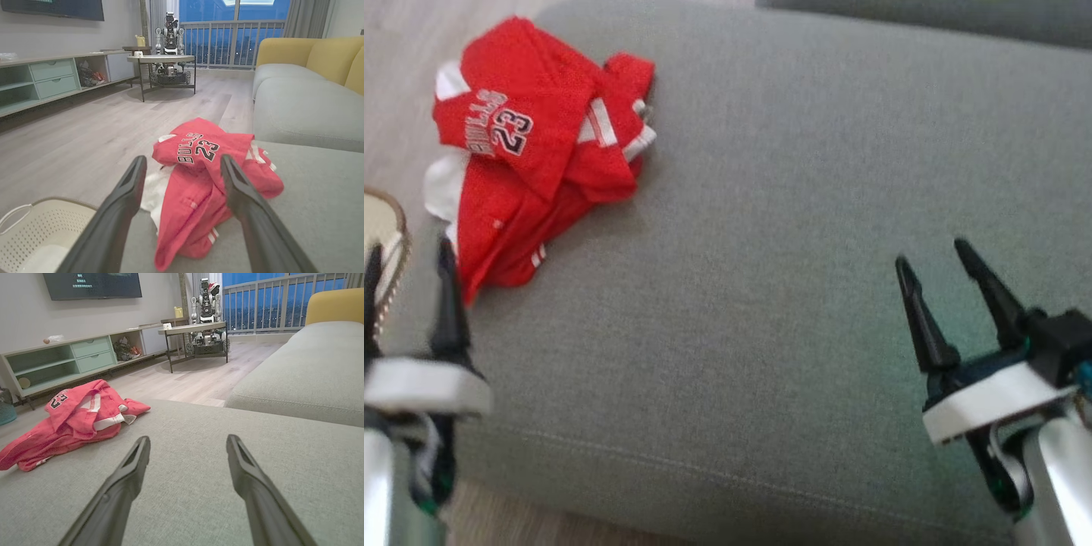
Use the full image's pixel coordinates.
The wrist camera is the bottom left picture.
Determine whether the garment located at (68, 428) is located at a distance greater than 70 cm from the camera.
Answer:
no
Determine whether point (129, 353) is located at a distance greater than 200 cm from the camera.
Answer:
yes
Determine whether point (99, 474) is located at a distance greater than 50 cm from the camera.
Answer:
no
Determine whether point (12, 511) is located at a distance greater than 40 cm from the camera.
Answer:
no
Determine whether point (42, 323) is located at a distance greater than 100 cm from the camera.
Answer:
yes
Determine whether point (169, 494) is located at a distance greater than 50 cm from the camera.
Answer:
no
